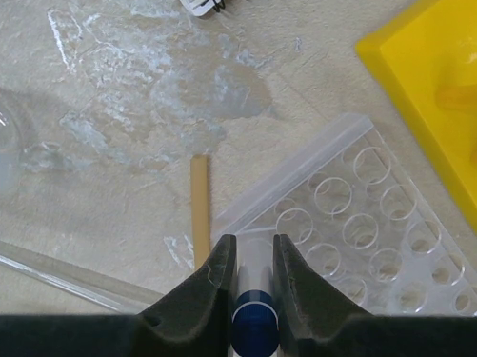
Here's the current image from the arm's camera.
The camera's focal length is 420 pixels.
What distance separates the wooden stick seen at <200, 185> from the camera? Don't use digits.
nineteen centimetres
